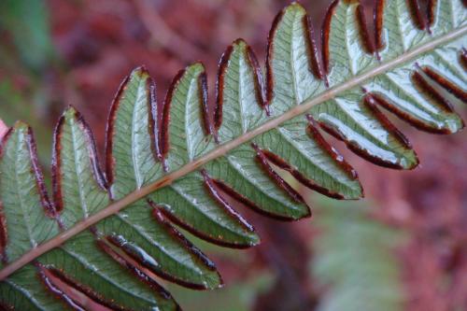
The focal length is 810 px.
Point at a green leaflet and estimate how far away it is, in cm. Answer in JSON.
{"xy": [137, 175], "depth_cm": 13.2}
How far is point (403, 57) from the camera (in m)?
0.131
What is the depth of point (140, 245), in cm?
13.0
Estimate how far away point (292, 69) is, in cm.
13.3
